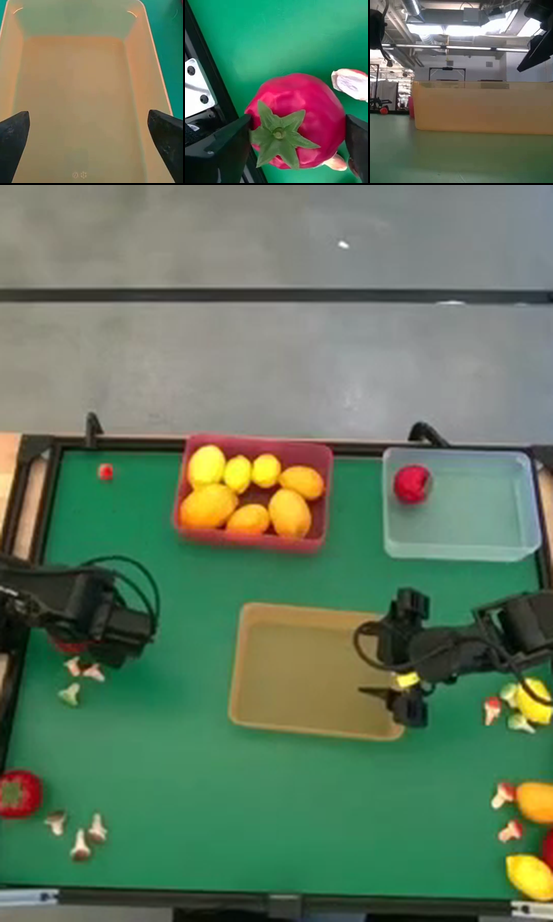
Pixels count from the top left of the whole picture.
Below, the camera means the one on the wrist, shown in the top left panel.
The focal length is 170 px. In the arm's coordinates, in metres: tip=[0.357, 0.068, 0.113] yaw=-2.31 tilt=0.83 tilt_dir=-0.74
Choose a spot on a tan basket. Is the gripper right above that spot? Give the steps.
Tan basket: at (77, 96)
Where the gripper would land: (78, 145)
Error right in the picture ≈ -0.002 m
Error up in the picture ≈ 0.067 m
Picture right, in the arm's axes = (cos(yaw), sin(yaw)) = (cos(-2.31), sin(-2.31)) = (-0.674, -0.739)
Picture up, in the arm's axes = (-sin(yaw), cos(yaw)) = (0.739, -0.674)
Move = error right · picture right + error up · picture up = -0.002 · (-0.674, -0.739) + 0.067 · (0.739, -0.674) = (0.051, -0.044) m
New position = tip + move = (0.357, 0.068) + (0.051, -0.044) = (0.408, 0.024) m
Distance to move = √(0.051² + (-0.044)²) = 0.067 m
Lined up (within 0.02 m)? 0.067 ≥ 0.02, so no
